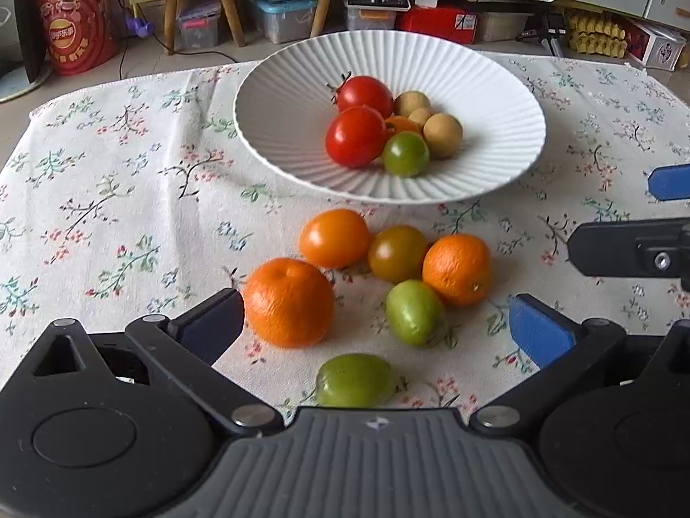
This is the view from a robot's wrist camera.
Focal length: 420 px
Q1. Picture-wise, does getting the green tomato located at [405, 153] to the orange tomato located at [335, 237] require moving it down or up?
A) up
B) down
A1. B) down

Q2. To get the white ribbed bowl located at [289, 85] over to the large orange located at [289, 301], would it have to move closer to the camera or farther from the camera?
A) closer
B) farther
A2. A) closer

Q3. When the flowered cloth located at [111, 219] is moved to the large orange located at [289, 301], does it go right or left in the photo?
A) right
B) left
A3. A) right

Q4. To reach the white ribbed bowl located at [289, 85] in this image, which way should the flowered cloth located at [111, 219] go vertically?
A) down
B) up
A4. B) up

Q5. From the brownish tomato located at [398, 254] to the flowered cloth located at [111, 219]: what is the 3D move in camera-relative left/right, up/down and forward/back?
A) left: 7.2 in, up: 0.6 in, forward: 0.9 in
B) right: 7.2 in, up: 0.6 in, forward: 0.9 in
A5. A) left: 7.2 in, up: 0.6 in, forward: 0.9 in

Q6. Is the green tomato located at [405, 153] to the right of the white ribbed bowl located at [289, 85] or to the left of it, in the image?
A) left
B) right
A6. B) right

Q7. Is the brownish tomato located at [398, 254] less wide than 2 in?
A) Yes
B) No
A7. A) Yes

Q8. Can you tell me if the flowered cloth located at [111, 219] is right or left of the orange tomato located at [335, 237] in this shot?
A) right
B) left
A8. B) left

